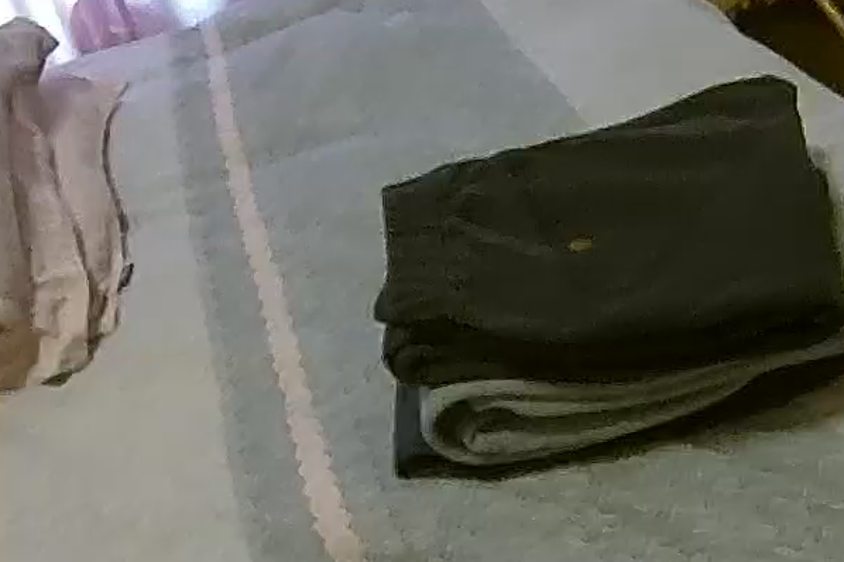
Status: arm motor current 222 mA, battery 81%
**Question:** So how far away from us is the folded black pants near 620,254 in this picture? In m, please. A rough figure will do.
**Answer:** 0.70 m.

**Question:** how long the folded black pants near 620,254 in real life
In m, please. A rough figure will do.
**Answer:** 0.31 m.

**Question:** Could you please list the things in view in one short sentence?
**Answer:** A stack of folded dark and grey clothes and some pale pinkish fabric lie on a striped bed cover.

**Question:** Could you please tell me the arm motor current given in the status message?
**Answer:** It is 222 mA.

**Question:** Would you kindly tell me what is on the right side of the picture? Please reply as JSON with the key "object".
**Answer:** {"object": "stack of folded clothes"}

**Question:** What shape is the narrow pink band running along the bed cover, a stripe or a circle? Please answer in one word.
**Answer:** Stripe

